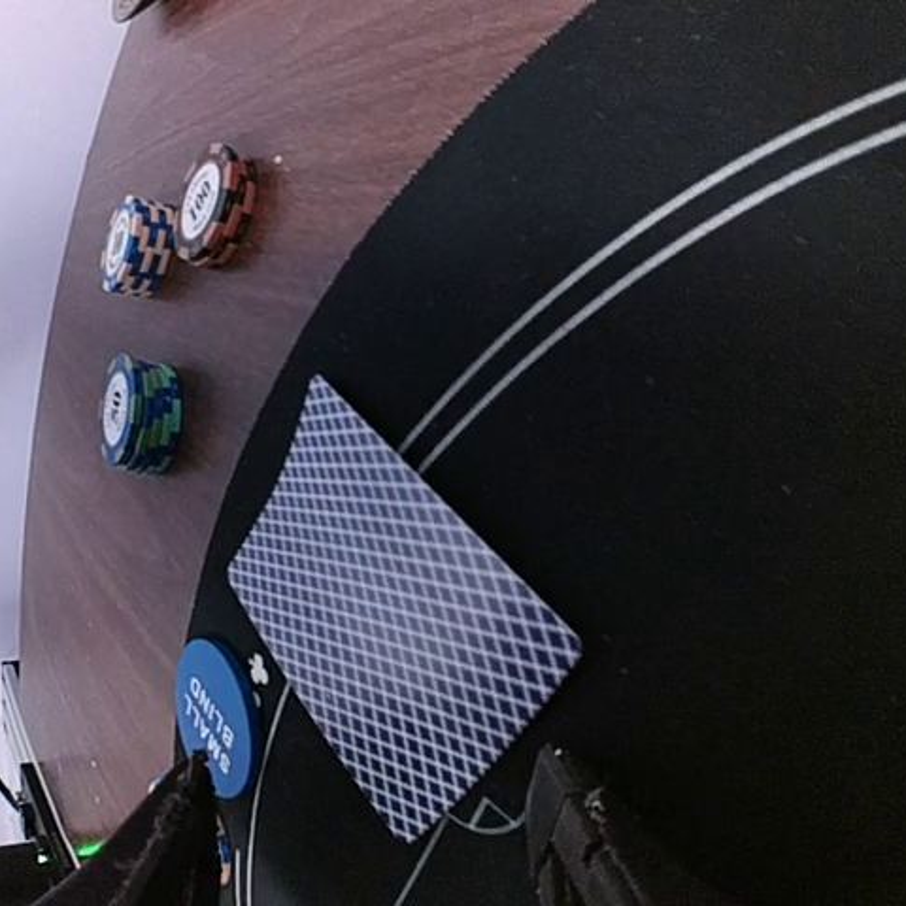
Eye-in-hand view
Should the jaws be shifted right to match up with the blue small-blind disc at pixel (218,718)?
Nope.
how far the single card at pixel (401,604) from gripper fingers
3.9 centimeters.
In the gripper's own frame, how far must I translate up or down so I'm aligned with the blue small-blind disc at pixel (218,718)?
Down by 5.2 centimeters.
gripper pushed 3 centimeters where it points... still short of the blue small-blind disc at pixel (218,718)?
Yep.
